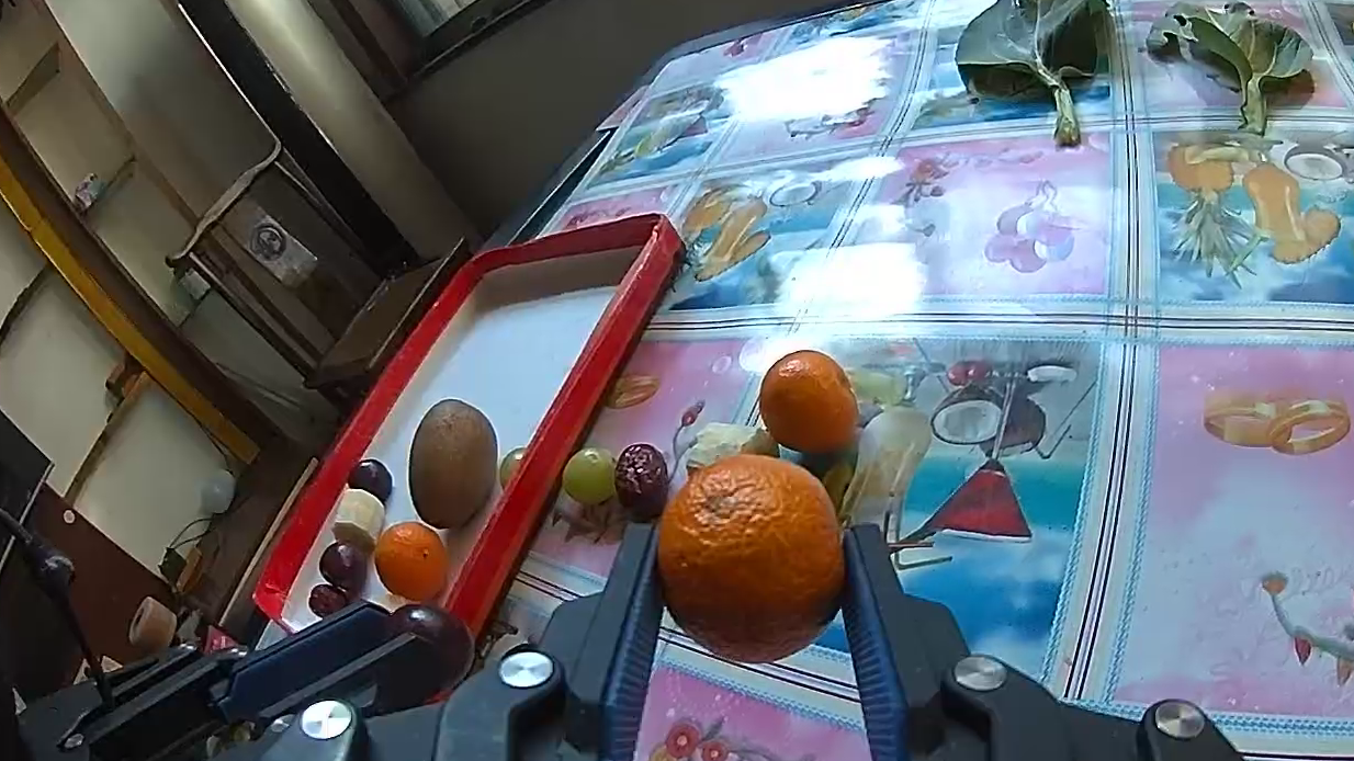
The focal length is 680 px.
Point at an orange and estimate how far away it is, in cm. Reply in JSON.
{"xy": [746, 537], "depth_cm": 9.7}
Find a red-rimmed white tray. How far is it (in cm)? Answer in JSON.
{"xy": [533, 330], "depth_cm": 39.8}
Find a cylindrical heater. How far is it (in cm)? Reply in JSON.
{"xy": [302, 57], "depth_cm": 139.6}
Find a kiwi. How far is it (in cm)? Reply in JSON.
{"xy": [454, 453], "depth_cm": 28.7}
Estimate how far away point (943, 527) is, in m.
0.200
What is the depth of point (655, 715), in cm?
19.8
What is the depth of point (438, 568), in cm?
26.8
